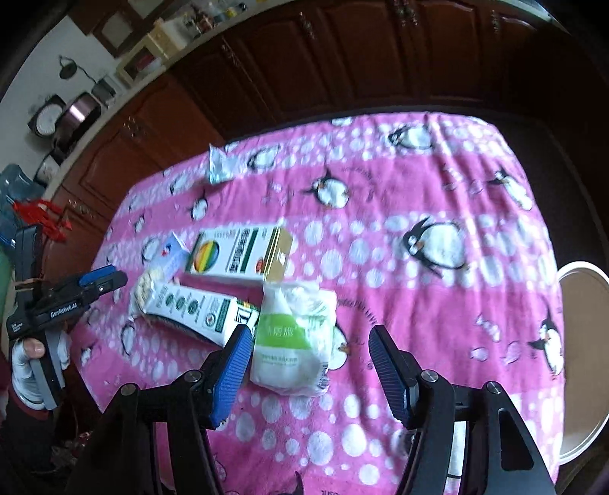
Operator: How far do you reckon the spot at <211, 321> is from the small shiny wrapper at <221, 164>?
Robot: 0.218 metres.
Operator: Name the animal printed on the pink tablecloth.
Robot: Penguins
Operator: Tell me the distance between the camera and the spot at <265, 196>.
Robot: 0.253 metres.
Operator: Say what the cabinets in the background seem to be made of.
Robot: The cabinets seem to be made of dark reddish-brown wood.
Operator: Estimate the distance that separates the rainbow carton at <238, 253> and the green-dotted carton at <198, 308>.
Robot: 0.059 metres.
Operator: Need the camera-distance difference: the spot at <196, 153> minus the rainbow carton at <238, 253>.
Robot: 0.918 metres.
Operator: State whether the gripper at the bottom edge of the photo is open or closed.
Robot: The gripper is open.
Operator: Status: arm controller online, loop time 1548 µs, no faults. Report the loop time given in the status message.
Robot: 1548 µs
